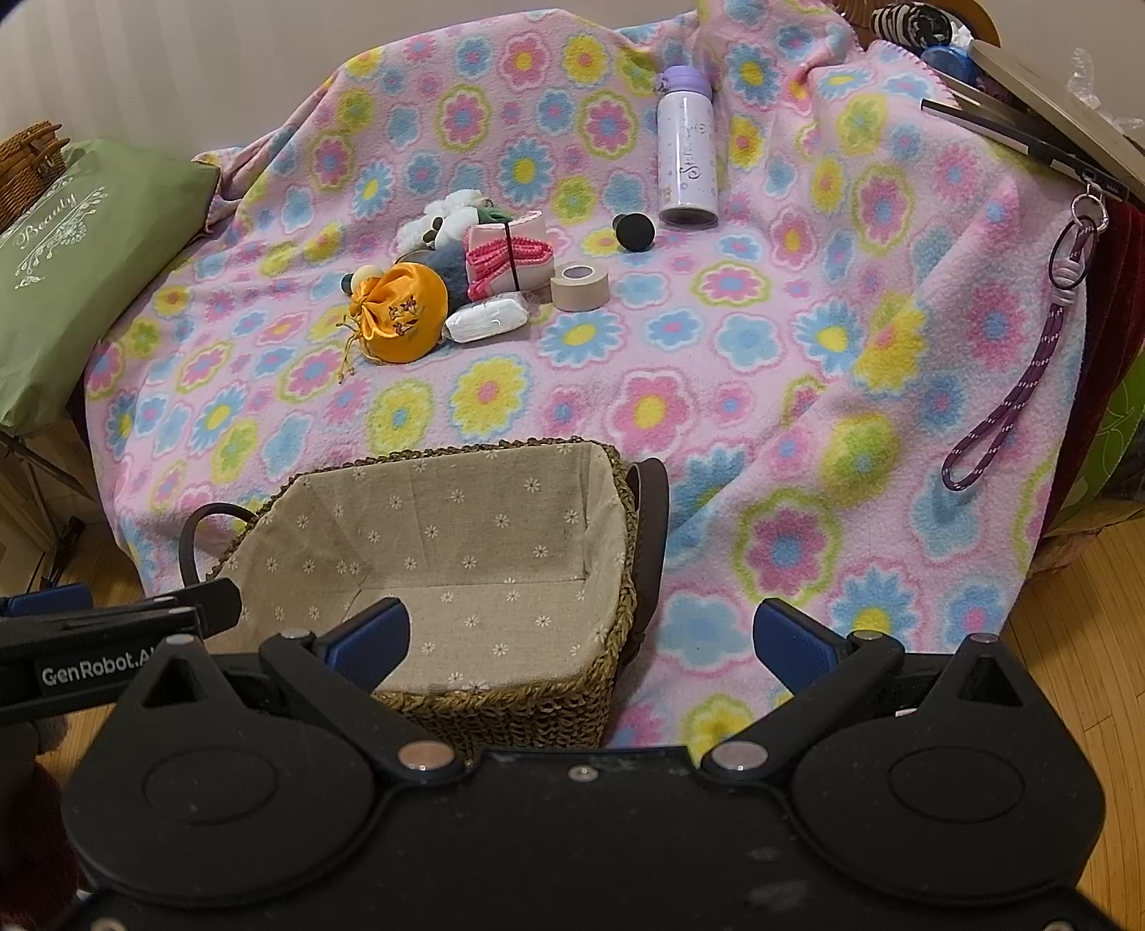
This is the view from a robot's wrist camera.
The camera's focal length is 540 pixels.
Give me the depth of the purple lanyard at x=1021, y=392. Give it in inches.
8 inches

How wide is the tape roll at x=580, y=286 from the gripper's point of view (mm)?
47 millimeters

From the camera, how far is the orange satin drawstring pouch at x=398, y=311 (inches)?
15 inches

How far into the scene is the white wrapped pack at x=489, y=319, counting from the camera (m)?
0.39 meters

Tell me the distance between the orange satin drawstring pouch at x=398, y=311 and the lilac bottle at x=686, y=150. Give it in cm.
33 centimeters

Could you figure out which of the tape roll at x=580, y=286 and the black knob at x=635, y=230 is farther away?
The black knob

